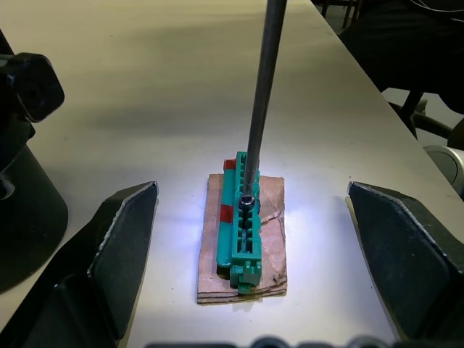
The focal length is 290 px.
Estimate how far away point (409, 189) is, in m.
0.12
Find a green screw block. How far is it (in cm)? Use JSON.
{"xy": [239, 239], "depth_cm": 8.2}
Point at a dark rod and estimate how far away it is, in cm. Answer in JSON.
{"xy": [263, 87], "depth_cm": 6.2}
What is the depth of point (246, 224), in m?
0.09
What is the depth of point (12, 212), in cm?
7.7
